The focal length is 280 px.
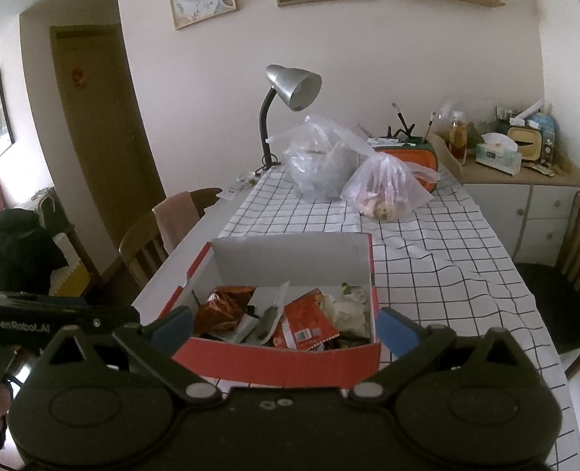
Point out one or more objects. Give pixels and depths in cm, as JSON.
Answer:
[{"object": "brown wooden door", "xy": [102, 117], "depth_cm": 187.9}, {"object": "silver gooseneck desk lamp", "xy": [292, 87], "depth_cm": 72.2}]

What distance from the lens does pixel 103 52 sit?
1749 millimetres

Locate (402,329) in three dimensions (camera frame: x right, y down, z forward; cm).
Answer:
(4.3, 3.5, 9.8)

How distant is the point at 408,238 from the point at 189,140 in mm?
1017

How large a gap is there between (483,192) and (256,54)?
0.943 meters

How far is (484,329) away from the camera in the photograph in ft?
1.108

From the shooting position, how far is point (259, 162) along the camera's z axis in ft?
3.846

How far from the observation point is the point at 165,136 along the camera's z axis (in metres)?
1.176

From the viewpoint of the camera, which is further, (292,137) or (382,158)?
(292,137)

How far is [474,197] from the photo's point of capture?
0.740 meters

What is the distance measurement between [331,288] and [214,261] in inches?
8.40

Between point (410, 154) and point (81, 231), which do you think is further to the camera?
point (81, 231)

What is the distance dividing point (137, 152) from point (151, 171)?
261 millimetres

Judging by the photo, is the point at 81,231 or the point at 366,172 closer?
the point at 366,172

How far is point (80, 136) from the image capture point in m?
1.657

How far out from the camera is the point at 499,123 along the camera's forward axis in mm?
803

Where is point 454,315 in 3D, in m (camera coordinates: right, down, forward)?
(0.258, 0.123, 0.378)

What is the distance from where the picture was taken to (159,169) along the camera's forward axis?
1.272 m
